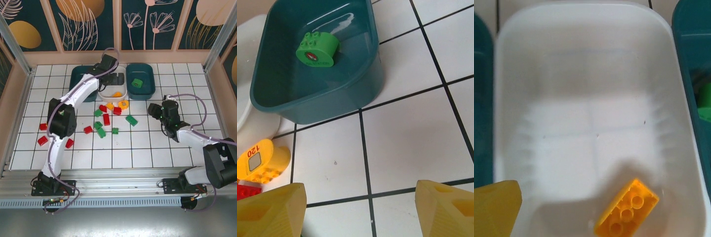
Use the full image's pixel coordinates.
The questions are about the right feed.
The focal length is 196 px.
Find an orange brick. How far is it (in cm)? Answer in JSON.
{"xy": [626, 208], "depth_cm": 18.6}
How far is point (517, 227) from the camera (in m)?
0.15
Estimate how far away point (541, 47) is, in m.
0.21
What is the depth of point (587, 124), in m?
0.22
